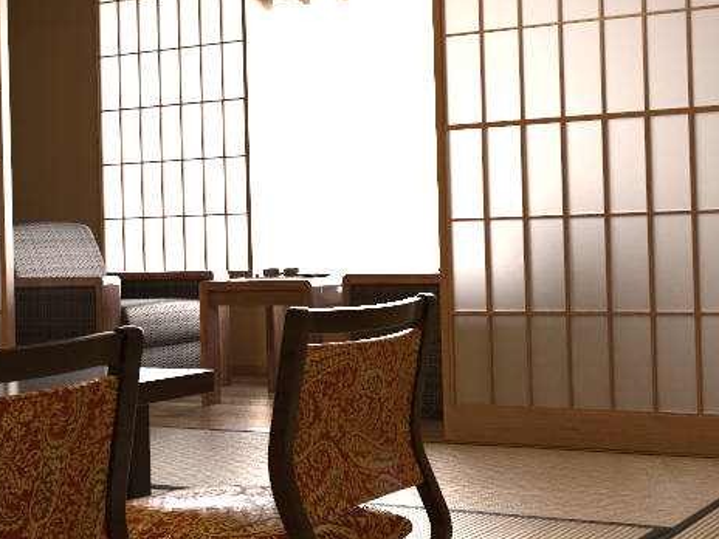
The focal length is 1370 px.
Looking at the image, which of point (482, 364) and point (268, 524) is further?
point (482, 364)

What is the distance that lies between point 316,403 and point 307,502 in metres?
0.16

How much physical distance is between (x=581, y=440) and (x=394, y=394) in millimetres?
1758

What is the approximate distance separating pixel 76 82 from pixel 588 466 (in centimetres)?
440

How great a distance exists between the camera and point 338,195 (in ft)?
44.8

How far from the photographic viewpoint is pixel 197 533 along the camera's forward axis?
241 cm

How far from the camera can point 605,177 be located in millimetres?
4105

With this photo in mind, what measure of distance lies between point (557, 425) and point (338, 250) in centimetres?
954

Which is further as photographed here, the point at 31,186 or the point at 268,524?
the point at 31,186

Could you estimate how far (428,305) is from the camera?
262cm

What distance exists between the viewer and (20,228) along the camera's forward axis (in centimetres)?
614

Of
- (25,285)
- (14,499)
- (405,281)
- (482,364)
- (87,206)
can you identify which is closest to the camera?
(14,499)

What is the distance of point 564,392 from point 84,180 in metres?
2.78

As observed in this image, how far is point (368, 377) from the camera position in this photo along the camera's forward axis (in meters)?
2.43

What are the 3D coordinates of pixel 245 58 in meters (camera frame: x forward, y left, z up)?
(6.77, 0.56, 1.05)

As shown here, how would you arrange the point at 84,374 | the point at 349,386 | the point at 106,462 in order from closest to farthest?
the point at 106,462, the point at 349,386, the point at 84,374

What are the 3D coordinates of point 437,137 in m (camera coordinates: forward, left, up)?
(4.38, -0.25, 0.42)

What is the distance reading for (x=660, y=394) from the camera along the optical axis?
689 cm

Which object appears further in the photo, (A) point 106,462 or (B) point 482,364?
(B) point 482,364

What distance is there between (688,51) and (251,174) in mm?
3198

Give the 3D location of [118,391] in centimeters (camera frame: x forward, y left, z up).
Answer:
(185, 32, -16)

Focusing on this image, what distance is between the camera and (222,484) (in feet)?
12.3

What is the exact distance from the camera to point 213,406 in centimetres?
550
